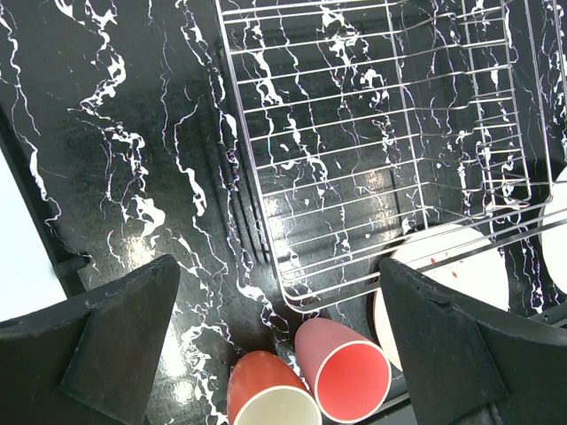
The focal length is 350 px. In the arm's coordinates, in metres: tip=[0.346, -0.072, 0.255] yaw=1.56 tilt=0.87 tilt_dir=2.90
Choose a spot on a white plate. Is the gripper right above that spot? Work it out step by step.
White plate: at (479, 276)
Going straight down, the gripper lands at: (223, 226)
Offset right in the image ≈ 0.345 m
Offset up in the image ≈ -0.068 m
Image right, in the arm's axes = (cos(yaw), sin(yaw)) = (cos(1.56), sin(1.56)) = (0.011, 1.000)
Image up, in the arm's axes = (-sin(yaw), cos(yaw)) = (-1.000, 0.011)
Move = offset right × image right + offset up × image up = 0.345 × (0.011, 1.000) + (-0.068) × (-1.000, 0.011) = (0.072, 0.344) m
New position = tip + move = (0.346, -0.072) + (0.072, 0.344) = (0.418, 0.272) m
Length of the move = √(0.072² + 0.344²) = 0.351 m
Lined up (within 0.02 m)? 0.351 ≥ 0.02, so no
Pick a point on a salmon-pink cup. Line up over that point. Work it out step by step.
Salmon-pink cup: at (347, 371)
Going straight down, the gripper lands at: (223, 226)
Offset right in the image ≈ 0.127 m
Offset up in the image ≈ -0.152 m
Image right, in the arm's axes = (cos(yaw), sin(yaw)) = (cos(1.56), sin(1.56)) = (0.011, 1.000)
Image up, in the arm's axes = (-sin(yaw), cos(yaw)) = (-1.000, 0.011)
Move = offset right × image right + offset up × image up = 0.127 × (0.011, 1.000) + (-0.152) × (-1.000, 0.011) = (0.153, 0.125) m
New position = tip + move = (0.346, -0.072) + (0.153, 0.125) = (0.499, 0.053) m
Length of the move = √(0.153² + 0.125²) = 0.198 m
Already lined up (within 0.02 m)? 0.198 ≥ 0.02, so no
